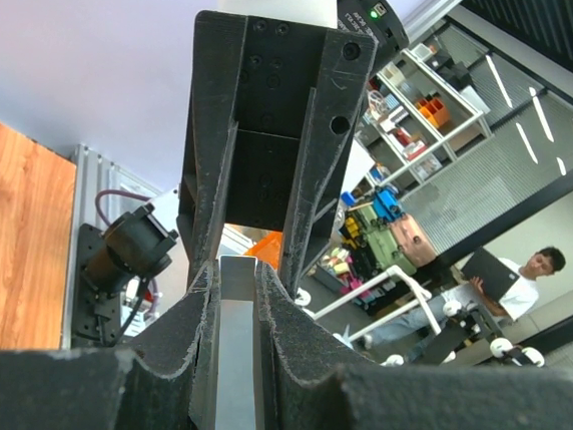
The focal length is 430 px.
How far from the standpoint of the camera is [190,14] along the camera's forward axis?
68.9 centimetres

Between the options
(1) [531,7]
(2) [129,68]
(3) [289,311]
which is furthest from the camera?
(1) [531,7]

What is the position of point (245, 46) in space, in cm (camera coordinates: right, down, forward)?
(-1.9, -7.5, 19.3)

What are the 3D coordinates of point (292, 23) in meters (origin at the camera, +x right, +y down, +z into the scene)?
(0.002, -0.084, 0.191)

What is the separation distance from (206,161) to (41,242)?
0.51 m

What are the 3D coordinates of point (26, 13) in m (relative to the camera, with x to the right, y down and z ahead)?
(-0.390, -0.303, 0.610)

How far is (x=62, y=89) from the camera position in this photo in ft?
2.31

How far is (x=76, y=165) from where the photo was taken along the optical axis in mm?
745

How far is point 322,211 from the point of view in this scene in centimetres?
20.5

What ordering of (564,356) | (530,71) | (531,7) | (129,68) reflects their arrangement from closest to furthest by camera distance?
(129,68), (564,356), (531,7), (530,71)

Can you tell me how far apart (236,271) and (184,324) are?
2.15 inches

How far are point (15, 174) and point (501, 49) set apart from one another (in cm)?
490.3

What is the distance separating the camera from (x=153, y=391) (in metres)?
0.04

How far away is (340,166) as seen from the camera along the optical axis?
20.3cm

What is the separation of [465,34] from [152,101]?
4.91m

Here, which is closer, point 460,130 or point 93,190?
point 93,190

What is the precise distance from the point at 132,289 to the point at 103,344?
0.13 meters

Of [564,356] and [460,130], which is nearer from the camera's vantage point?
[564,356]

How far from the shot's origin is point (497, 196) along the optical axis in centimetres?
420.4

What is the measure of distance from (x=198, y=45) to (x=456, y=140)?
184.34 inches

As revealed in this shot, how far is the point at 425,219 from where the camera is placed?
4.46m

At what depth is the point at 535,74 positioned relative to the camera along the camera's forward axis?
4283mm

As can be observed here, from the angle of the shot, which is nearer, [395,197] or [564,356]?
[564,356]
